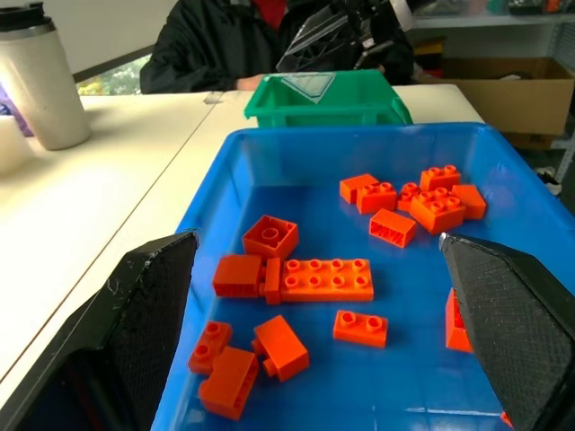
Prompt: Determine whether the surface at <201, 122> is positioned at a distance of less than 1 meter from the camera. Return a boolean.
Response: true

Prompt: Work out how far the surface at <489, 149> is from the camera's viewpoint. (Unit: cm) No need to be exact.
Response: approximately 29 centimeters

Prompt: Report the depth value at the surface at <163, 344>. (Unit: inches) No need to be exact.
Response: approximately 3 inches

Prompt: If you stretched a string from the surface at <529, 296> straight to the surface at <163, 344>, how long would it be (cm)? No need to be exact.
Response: approximately 7 centimeters

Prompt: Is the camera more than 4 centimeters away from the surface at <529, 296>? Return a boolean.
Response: true

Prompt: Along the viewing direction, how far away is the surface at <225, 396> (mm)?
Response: approximately 172 millimeters

